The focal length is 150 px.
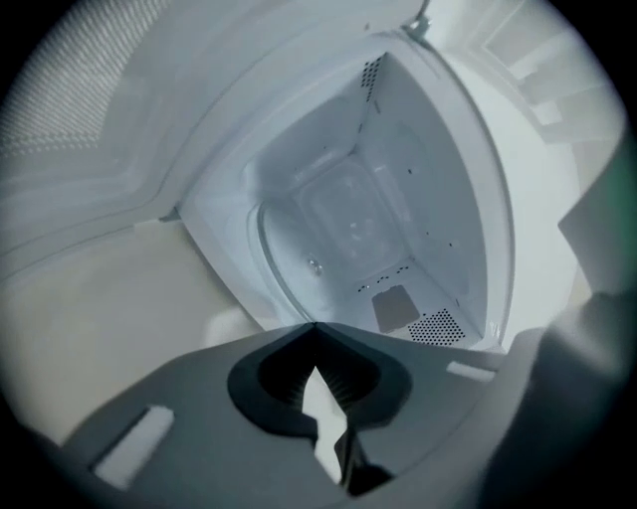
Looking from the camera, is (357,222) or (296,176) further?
(357,222)

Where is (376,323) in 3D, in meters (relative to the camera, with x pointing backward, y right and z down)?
(-0.256, 0.113, 0.135)

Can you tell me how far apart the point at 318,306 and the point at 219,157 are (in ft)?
0.709

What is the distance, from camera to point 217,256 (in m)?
0.116

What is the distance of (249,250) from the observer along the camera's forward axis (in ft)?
0.475

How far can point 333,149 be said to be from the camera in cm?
23.6

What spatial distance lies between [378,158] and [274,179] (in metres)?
0.172

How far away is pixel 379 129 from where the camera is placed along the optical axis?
141 millimetres

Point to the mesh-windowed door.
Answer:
[81, 100]

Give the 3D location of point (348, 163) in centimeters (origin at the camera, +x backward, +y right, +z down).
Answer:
(-28.8, 6.8, -18.8)

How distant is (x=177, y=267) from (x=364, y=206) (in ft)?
1.107

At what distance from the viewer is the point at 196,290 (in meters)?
0.117

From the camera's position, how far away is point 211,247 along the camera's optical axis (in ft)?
0.372

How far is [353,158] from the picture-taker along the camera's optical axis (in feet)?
0.912

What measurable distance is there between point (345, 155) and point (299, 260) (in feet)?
0.746

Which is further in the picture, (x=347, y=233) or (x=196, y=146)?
(x=347, y=233)

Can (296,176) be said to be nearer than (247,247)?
No

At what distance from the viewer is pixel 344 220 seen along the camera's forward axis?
1.122 ft
